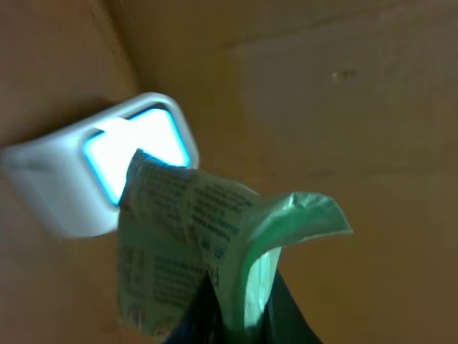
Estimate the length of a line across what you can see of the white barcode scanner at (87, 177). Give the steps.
Actual size ≈ 14.9 cm
Endpoints: (27, 201), (192, 136)
Size in the image = √((192 - 27)² + (201 - 136)²) = 177 px
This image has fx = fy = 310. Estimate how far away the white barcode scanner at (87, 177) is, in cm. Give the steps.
Distance = focal length × actual size / size in the image = 310 × 14.9 / 177 = 26.1 cm
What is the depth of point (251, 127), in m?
0.351
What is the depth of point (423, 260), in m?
0.332
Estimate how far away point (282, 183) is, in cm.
36.9
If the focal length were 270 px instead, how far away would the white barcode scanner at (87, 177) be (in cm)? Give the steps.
Distance = focal length × actual size / size in the image = 270 × 14.9 / 177 = 22.7 cm
